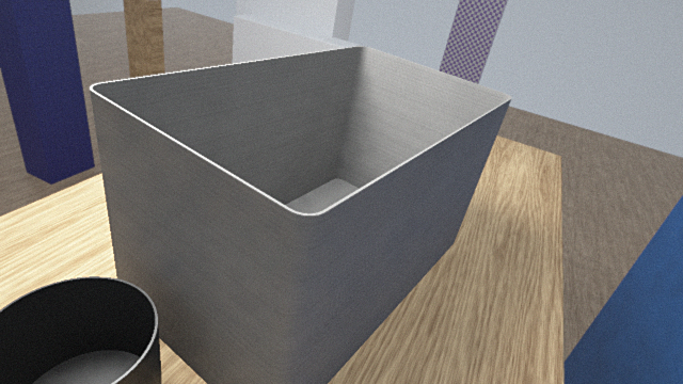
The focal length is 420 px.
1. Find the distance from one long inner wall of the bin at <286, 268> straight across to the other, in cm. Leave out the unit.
20.2
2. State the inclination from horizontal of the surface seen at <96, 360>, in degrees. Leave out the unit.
0
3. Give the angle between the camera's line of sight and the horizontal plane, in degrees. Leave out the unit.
31
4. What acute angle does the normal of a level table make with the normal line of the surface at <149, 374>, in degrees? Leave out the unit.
90
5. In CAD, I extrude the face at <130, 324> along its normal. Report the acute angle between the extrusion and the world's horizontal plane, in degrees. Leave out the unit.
1
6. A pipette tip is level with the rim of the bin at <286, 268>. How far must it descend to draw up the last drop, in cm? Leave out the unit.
20.2
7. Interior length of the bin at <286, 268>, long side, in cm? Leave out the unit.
35.2
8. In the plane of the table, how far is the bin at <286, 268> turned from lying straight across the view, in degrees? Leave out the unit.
54
